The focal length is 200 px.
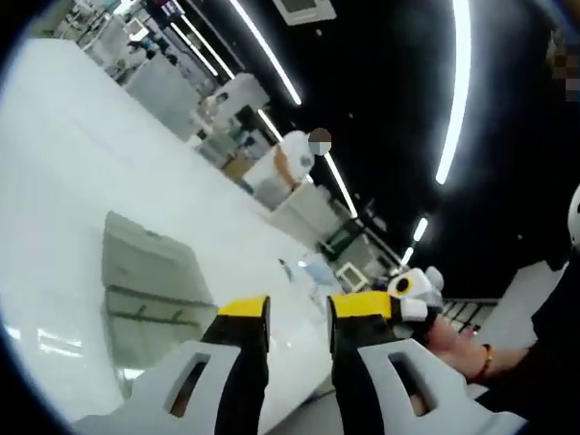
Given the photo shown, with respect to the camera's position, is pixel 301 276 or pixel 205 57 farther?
pixel 205 57

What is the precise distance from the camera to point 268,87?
458.3 centimetres

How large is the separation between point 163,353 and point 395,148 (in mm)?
3846

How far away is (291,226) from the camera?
1390mm

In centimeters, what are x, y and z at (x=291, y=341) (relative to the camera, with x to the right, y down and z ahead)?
(0.1, 28.1, 40.1)

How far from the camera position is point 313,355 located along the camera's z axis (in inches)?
15.97

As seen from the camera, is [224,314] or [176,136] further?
[176,136]

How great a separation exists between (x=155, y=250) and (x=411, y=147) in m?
3.538

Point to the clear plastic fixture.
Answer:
(153, 281)

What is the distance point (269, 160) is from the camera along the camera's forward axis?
1.607 meters

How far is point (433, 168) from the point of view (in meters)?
2.645

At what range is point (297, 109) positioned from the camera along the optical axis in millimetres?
4630

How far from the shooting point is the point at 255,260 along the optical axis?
2.085 ft

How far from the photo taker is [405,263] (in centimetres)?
478.9

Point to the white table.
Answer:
(47, 178)

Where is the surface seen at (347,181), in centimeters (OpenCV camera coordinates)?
(154.5, -98.2, 531.5)

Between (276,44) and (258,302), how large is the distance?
4504 mm

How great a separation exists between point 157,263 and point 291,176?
57.16 inches

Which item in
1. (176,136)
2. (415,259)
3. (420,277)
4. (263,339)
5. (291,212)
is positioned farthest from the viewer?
(415,259)
